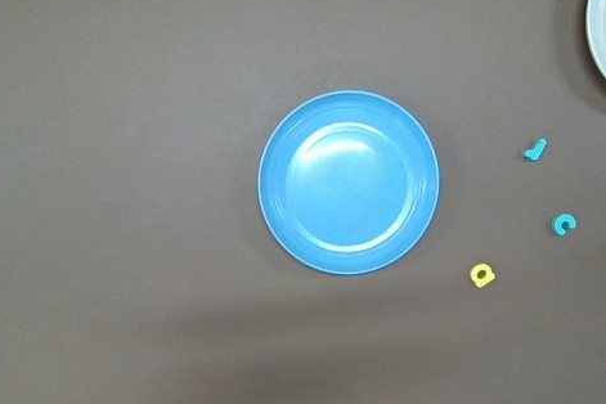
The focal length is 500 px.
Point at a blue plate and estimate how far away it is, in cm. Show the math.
Location: (349, 170)
Edge pixels: (348, 90), (348, 273)
Size in pixels = 273 − 90 = 183 px
True size ≈ 19.7 cm
Distance from the camera = focal length × true size / size in pixels = 500 × 19.7 / 183 = 53.8 cm
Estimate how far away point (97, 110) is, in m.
0.545
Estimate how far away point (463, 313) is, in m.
0.591
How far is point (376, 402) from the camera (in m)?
0.608
